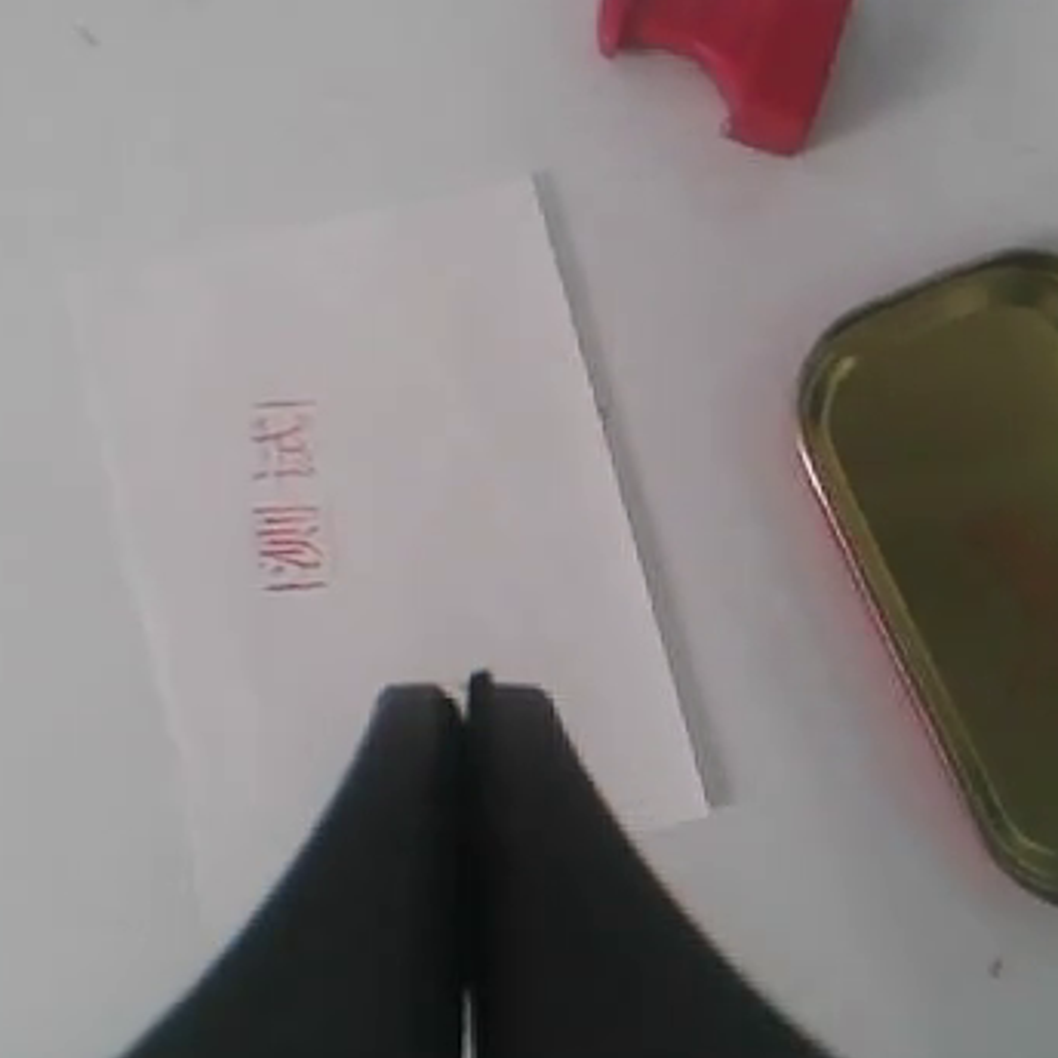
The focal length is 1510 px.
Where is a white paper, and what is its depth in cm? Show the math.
Position in the image: (367, 484)
Edge pixels: (144, 603), (617, 495)
Apparent size = sqrt((617 - 144)^2 + (603 - 495)^2) = 485 px
Actual size ≈ 10.4 cm
Distance = focal length * actual size / apparent size = 1510 * 10.4 / 485 = 32.4 cm
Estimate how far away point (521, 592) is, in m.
0.326
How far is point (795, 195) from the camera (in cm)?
34.9
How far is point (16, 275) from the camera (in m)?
0.328
